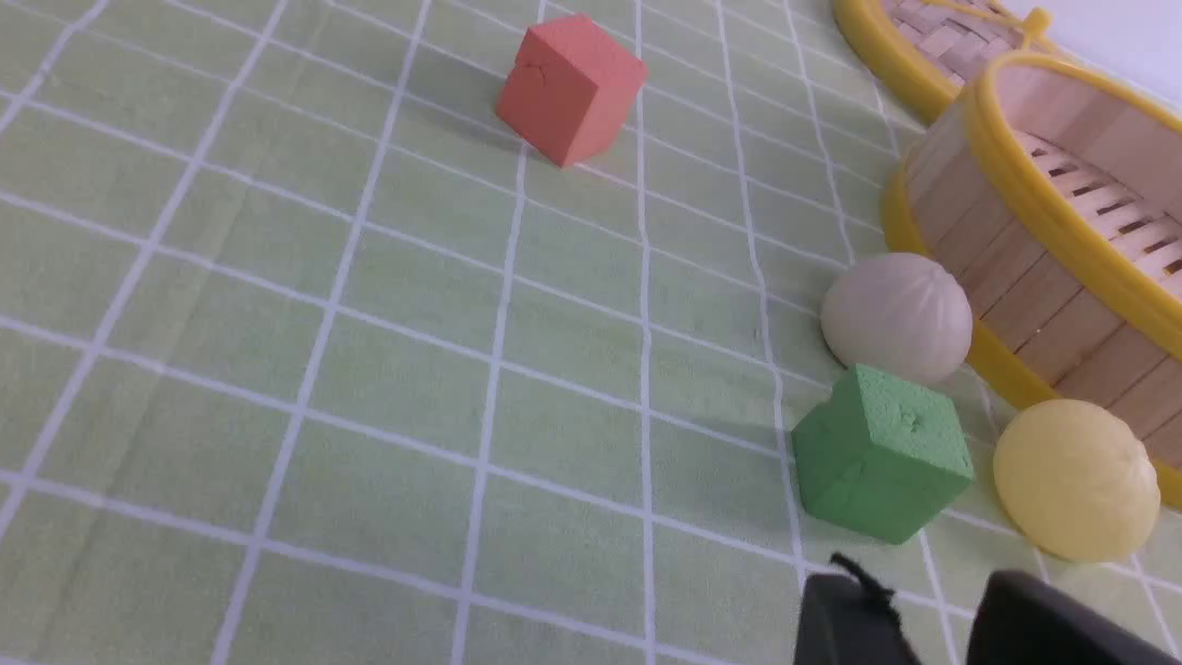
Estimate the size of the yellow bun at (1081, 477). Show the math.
Physical span ≈ 4.7 cm
Endpoints: (1024, 535), (1130, 429)
Span in the image = √((1130 - 1024)² + (535 - 429)²) = 150 px
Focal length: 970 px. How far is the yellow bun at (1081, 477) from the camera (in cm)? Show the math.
Distance from the camera = focal length · physical span / span in the image = 970 · 4.7 / 150 = 30.4 cm
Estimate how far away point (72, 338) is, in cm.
22.2
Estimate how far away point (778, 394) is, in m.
0.316
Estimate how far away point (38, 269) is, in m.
0.230
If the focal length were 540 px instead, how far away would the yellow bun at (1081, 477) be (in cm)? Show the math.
Distance from the camera = focal length · physical span / span in the image = 540 · 4.7 / 150 = 16.9 cm
